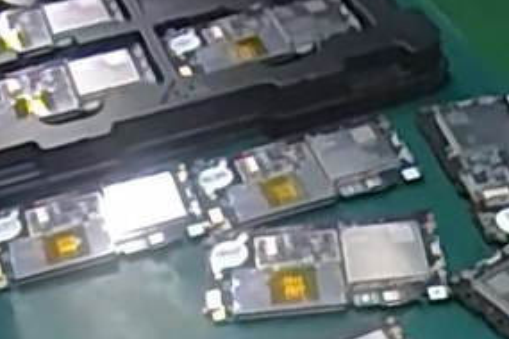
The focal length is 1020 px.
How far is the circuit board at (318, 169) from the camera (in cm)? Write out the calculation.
Edge pixels: (195, 202), (406, 145)
Actual size ≈ 12.8 cm
Size in the image = √((406 − 195)² + (202 − 145)²) = 219 px
Depth = focal length × actual size / size in the image = 1020 × 12.8 / 219 = 59.6 cm
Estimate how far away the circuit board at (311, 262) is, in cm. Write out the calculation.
Edge pixels: (206, 290), (447, 268)
Actual size ≈ 12.8 cm
Size in the image = √((447 − 206)² + (290 − 268)²) = 242 px
Depth = focal length × actual size / size in the image = 1020 × 12.8 / 242 = 54.0 cm
